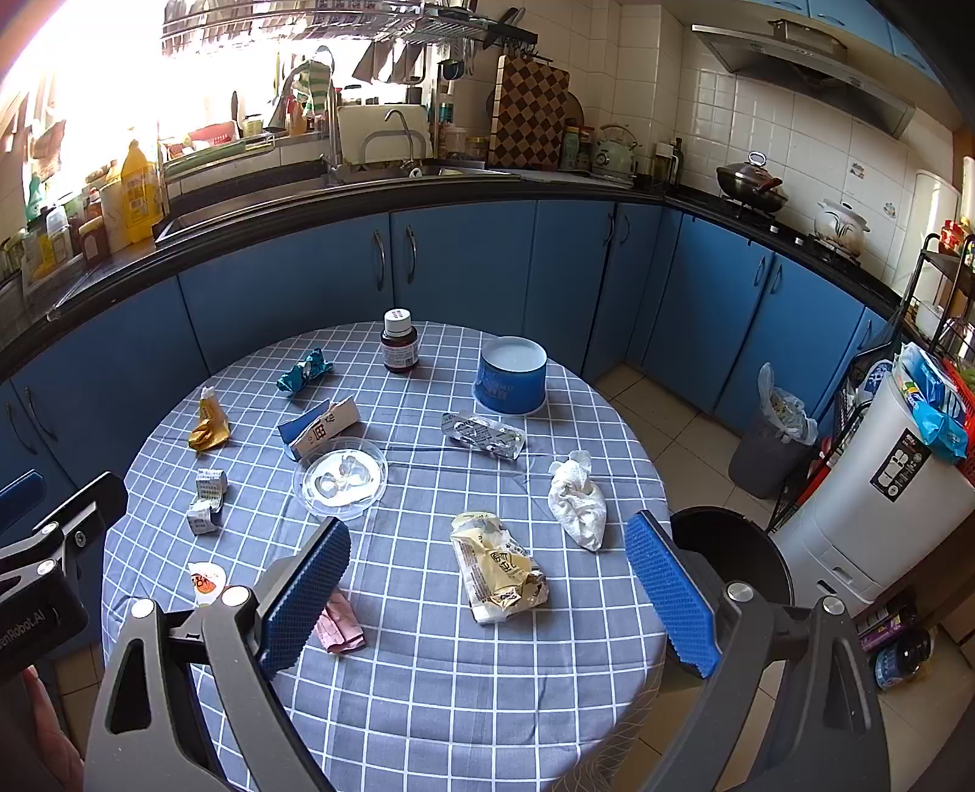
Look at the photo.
<question>Keeping the lined grey bin located at (771,438) where it is, which way must the white crumpled tissue be moved to reach it, right or left?</question>
<answer>Right</answer>
<question>In comparison with the black round bin located at (732,560), is the cream food wrapper positioned left or right in the photo?</question>
<answer>Left</answer>
<question>For the silver blister pack, the stationary target, which direction must the lined grey bin located at (771,438) be moved horizontally in the image?</question>
<answer>Left</answer>
<question>To end up at the silver blister pack, does the lined grey bin located at (771,438) have to move farther from the camera or closer to it?</question>
<answer>Closer</answer>
<question>Is the white crumpled tissue too wide for a parallel gripper with a 7 cm stroke?</question>
<answer>No</answer>
<question>From where the camera sits, is the lined grey bin located at (771,438) farther or closer than the white crumpled tissue?</question>
<answer>Farther</answer>
